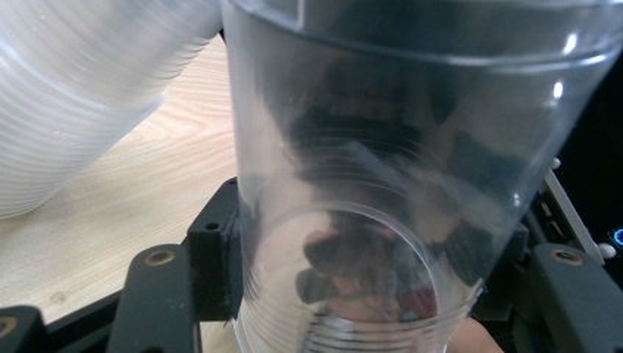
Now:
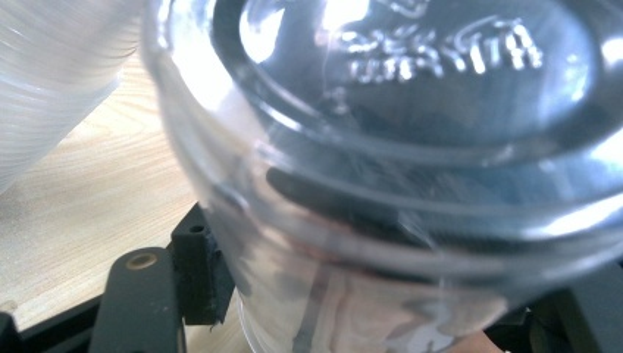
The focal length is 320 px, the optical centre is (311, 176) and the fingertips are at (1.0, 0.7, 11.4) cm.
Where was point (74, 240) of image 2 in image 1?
[111, 238]
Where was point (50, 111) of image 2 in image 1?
[102, 124]
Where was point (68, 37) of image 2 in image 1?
[129, 61]
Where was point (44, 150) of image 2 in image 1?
[91, 159]
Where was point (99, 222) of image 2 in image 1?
[132, 222]
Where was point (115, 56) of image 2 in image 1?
[164, 77]
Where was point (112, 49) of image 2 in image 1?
[163, 71]
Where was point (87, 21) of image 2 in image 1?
[147, 47]
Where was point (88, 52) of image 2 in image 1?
[143, 74]
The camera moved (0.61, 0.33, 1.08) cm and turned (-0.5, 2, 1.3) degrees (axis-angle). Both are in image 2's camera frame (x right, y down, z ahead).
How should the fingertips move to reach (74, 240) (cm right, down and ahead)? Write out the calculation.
Match in image 1: (111, 238)
Lens distortion: small
With the camera's turn undone = (111, 238) rotated by (0.5, -2, -1.3) degrees = (97, 241)
Parallax in x = 97 − 74 = 23 px
Pixels from centre = 97 − 311 = -214 px
Depth = (focal length × move right − pixels from centre × move ahead) ÷ parallax = (320 × 0.61 − (-214) × 1.08) ÷ 23 = (195.2 − (-231.12)) ÷ 23 = 426.32 ÷ 23 = 18.5 cm
Right of the camera ≈ -13.9 cm
Down from the camera ≈ 3.7 cm
From the fingertips = (right, down, depth) − fingertips = (-13.9, 3.7, 18.5) − (1.0, 0.7, 11.4) = (-14.9, 3.0, 7.1) cm
Would closing now pinch that exact spot? no
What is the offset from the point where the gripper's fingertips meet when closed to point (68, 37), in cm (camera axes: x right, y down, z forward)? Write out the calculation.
Match in image 1: (129, 61)
Lens distortion: small
With the camera's turn undone = (129, 61) rotated by (0.5, -2, -1.3) degrees = (111, 60)
Parallax in x = 111 − 68 = 43 px
Pixels from centre = 111 − 311 = -200 px
Depth = (focal length × move right − pixels from centre × move ahead) ÷ parallax = (320 × 0.61 − (-200) × 1.08) ÷ 43 = (195.2 − (-216)) ÷ 43 = 411.2 ÷ 43 = 9.6 cm
Right of the camera = (x − centre x) × depth ÷ focal length = (68 − 311) × 9.6 ÷ 320 = -7.3 cm
Down from the camera = (y − centre y) × depth ÷ focal length = (37 − 176) × 9.6 ÷ 320 = -4.2 cm
From the fingertips = (right, down, depth) − fingertips = (-7.3, -4.2, 9.6) − (1.0, 0.7, 11.4) = (-8.3, -4.9, -1.8) cm
Would closing now pinch that exact spot? no
